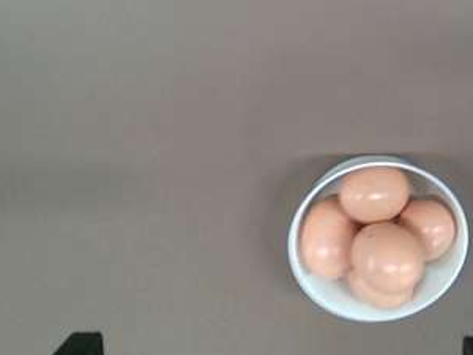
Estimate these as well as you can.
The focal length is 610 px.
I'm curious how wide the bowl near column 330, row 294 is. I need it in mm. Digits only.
120
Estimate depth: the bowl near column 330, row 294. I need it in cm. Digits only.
42
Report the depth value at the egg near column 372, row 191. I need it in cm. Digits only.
39
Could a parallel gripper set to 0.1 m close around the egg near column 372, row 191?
yep
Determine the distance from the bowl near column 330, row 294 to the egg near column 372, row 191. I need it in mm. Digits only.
85
